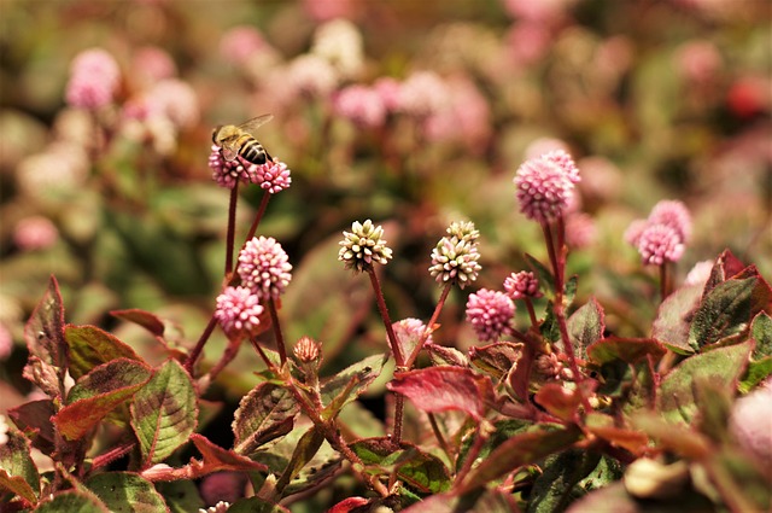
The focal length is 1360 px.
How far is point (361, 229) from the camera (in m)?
0.294
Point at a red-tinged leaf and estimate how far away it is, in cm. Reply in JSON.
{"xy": [519, 455], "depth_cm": 26.2}
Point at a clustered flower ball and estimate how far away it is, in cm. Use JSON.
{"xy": [547, 185], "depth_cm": 27.2}
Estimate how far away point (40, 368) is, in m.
0.308
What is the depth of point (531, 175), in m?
0.274
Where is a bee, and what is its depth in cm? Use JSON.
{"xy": [243, 140], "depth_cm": 31.5}
